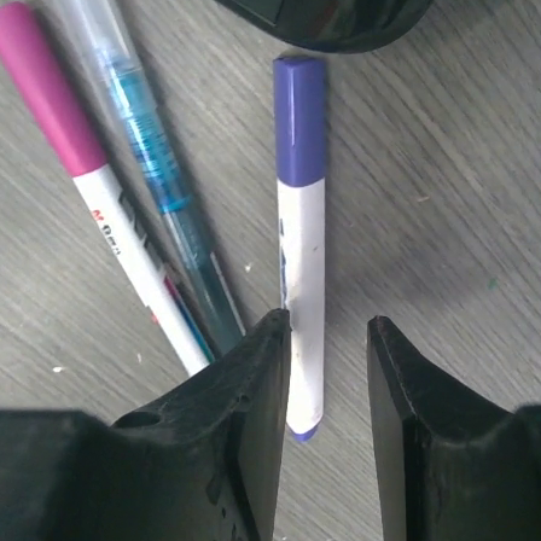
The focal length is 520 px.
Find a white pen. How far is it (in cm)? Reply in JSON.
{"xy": [298, 73], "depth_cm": 12.1}
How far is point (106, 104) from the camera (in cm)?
13.1
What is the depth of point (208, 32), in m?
0.13
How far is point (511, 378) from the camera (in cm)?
17.0
